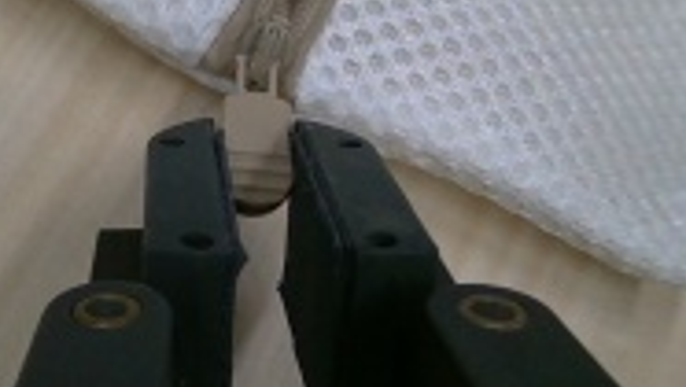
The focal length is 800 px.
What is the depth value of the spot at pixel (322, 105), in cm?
About 12 cm.
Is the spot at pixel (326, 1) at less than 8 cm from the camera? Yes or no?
No.
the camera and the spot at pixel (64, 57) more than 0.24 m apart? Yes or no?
No.
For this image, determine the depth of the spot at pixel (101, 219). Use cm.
About 12 cm.
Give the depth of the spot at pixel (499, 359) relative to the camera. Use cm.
About 7 cm.
